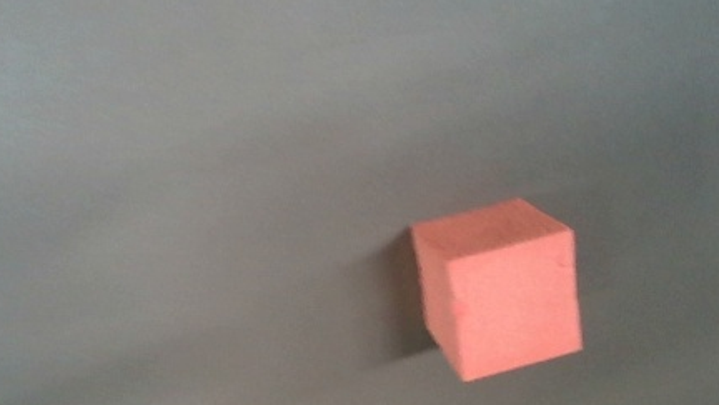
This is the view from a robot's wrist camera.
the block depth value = 0.284 m
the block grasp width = 0.078 m
